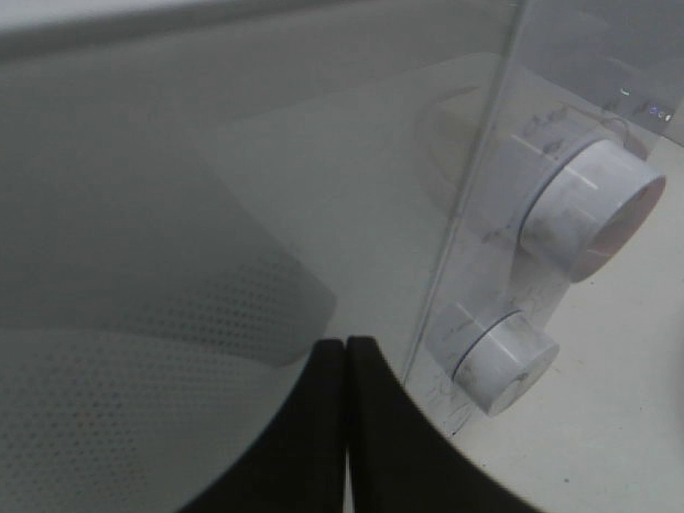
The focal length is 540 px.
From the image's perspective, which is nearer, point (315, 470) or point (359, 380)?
point (315, 470)

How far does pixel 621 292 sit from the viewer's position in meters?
0.468

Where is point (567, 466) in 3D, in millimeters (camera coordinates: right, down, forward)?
(142, 132, 353)

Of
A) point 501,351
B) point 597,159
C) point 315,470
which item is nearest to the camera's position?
point 315,470

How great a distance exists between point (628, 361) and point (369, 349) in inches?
14.84

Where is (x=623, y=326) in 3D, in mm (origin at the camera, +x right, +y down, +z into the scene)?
(224, 55, 441)

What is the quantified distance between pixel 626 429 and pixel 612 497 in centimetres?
5.2

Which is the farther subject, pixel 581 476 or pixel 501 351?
pixel 581 476

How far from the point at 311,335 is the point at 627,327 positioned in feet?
1.278

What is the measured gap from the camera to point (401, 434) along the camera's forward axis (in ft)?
0.267

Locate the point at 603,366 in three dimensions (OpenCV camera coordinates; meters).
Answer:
(0.193, 0.081, 0.412)

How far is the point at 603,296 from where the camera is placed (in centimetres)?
46.3

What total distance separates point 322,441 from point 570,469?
1.069 ft

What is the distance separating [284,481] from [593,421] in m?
0.364

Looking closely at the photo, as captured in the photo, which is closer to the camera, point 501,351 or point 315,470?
point 315,470

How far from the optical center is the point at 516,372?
0.697 ft

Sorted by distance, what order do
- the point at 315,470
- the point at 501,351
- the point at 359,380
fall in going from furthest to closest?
the point at 501,351 → the point at 359,380 → the point at 315,470

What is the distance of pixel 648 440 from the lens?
1.220 feet

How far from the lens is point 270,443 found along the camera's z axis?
80 millimetres

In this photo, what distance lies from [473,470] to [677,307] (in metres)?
0.471

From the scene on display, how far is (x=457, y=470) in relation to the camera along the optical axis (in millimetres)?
72

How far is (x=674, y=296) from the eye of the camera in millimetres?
472

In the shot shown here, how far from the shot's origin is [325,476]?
0.072 meters
